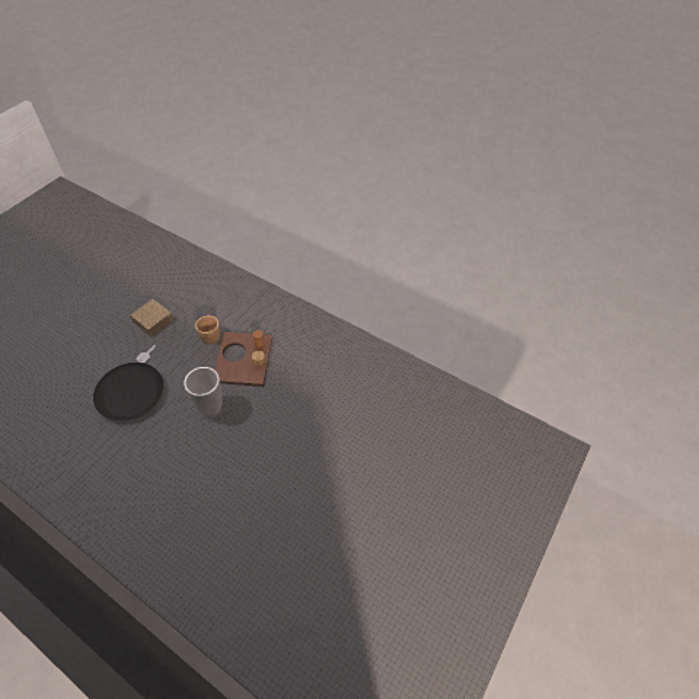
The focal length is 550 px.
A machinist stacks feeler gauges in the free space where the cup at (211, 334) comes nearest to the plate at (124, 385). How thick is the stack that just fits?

about 115 millimetres

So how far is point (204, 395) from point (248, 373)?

about 155 millimetres

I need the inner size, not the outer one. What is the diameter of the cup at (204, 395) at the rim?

about 59 millimetres

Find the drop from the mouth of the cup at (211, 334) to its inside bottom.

about 41 millimetres

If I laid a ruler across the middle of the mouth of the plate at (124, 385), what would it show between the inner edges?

about 140 millimetres

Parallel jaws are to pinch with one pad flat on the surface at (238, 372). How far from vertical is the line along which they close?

about 0 degrees

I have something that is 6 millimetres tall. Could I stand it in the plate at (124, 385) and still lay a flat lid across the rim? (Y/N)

Y

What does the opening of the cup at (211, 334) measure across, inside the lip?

about 44 millimetres

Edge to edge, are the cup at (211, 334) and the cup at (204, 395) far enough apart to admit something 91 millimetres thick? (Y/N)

Y

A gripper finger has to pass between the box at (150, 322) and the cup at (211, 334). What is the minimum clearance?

about 77 millimetres

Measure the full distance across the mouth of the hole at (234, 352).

about 51 millimetres

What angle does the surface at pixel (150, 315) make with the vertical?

about 89 degrees

